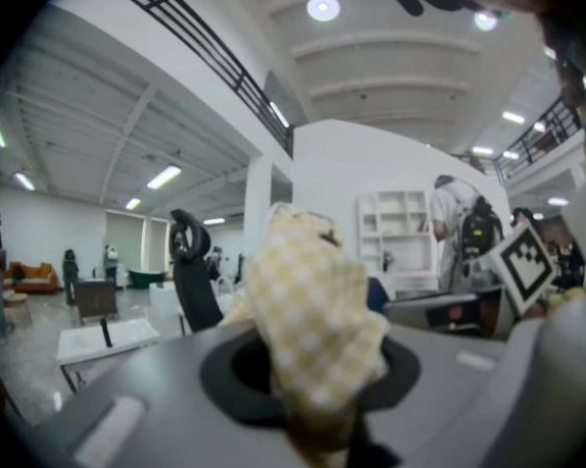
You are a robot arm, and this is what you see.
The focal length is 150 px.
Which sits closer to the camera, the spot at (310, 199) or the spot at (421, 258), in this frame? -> the spot at (421, 258)
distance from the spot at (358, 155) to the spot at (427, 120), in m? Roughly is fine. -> roughly 5.6 m
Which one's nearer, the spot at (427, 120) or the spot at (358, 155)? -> the spot at (358, 155)
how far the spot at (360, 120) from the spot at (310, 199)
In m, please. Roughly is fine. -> roughly 5.1 m
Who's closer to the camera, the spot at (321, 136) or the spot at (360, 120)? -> the spot at (321, 136)
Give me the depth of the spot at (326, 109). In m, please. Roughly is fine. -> roughly 4.7 m
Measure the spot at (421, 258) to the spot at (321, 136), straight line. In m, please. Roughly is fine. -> roughly 2.8 m
